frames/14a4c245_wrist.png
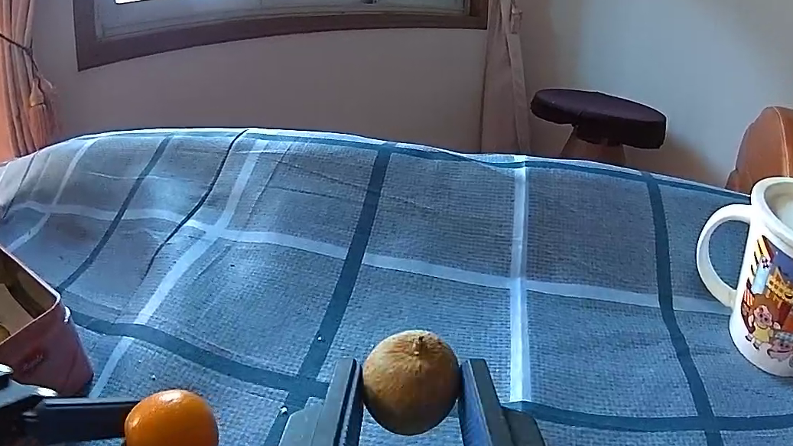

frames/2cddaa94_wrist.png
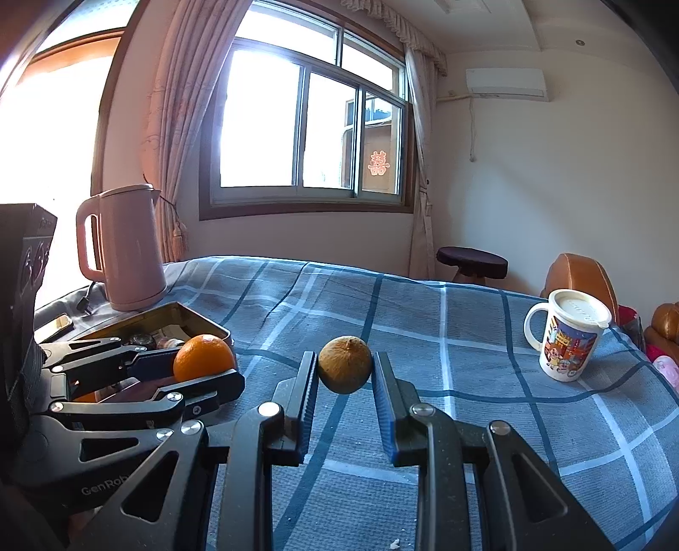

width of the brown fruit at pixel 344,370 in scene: 2.4 cm
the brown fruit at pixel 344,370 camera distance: 10.5 cm
